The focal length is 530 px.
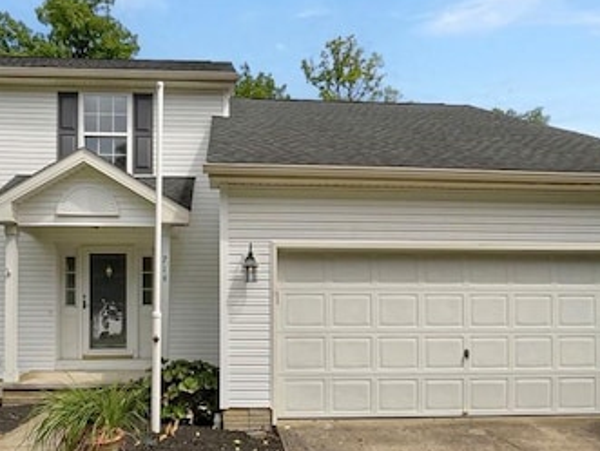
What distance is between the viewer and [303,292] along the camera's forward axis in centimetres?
716

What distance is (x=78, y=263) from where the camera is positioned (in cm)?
984

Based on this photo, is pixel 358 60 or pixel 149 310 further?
pixel 358 60

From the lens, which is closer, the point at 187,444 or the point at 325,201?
the point at 187,444

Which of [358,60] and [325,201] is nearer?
[325,201]

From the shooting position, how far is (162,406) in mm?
6513

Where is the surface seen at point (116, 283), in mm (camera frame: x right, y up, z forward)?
(-3569, -1136, 9988)

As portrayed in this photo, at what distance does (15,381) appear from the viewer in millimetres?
8230

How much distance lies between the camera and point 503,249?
7651 mm

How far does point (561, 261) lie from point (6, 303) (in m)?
8.62

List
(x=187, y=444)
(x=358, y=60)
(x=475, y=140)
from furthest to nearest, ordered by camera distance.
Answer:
(x=358, y=60), (x=475, y=140), (x=187, y=444)

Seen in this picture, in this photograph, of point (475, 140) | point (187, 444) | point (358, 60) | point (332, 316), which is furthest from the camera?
point (358, 60)

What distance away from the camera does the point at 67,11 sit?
2157 centimetres

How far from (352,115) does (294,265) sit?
5103mm

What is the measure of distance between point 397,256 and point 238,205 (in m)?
2.29

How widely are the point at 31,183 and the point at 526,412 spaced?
804cm

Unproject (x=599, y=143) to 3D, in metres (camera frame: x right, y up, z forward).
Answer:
(4.78, 1.25, 9.41)

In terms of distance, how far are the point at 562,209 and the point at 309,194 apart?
11.7ft

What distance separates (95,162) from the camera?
830cm

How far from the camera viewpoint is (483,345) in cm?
750

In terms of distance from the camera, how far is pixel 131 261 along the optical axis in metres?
10.1

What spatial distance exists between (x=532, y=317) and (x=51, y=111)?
893 centimetres

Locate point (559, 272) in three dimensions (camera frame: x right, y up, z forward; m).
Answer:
(3.57, -0.70, 7.85)
